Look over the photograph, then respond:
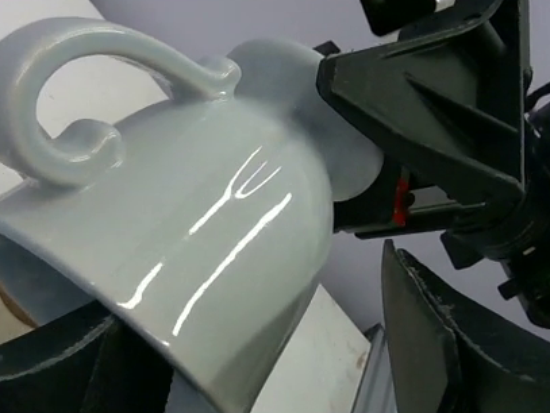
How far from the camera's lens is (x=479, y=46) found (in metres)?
0.18

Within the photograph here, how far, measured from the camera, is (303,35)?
749mm

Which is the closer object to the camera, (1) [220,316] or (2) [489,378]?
(2) [489,378]

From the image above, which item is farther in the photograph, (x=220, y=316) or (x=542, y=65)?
(x=542, y=65)

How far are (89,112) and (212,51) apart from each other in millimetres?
247

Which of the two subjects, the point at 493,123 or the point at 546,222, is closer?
the point at 493,123

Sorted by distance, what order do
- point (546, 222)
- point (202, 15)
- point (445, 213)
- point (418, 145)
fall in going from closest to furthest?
point (418, 145) → point (445, 213) → point (546, 222) → point (202, 15)

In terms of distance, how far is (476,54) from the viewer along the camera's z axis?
18.0 cm

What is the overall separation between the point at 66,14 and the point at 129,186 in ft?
2.24

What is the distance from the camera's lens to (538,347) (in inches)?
3.13

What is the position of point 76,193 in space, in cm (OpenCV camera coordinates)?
(-4.5, -0.3, 12.2)

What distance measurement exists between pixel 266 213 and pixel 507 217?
0.596 ft

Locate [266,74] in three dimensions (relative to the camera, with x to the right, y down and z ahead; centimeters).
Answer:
(-0.2, -3.9, 15.8)

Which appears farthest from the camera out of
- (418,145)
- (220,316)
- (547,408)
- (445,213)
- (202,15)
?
(202,15)

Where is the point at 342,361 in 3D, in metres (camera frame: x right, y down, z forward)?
(0.091, 0.207, 0.704)

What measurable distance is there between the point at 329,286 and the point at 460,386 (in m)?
0.76

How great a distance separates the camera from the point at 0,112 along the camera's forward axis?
107mm

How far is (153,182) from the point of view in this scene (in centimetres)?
12.5

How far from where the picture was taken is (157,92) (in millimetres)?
765

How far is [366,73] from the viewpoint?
14.3 cm

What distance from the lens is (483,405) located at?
7.5cm

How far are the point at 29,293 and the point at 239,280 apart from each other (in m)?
0.06

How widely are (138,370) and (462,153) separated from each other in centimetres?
11.4
